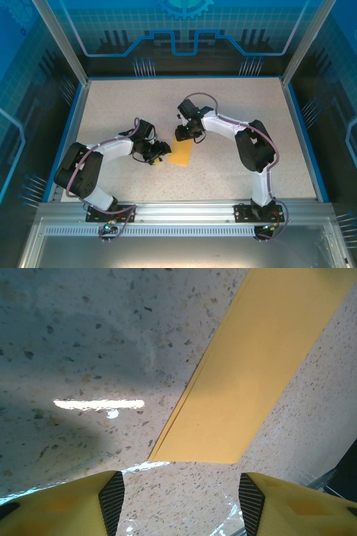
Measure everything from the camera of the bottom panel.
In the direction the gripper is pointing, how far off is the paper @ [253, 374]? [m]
0.064 m
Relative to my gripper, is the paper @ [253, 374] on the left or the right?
right
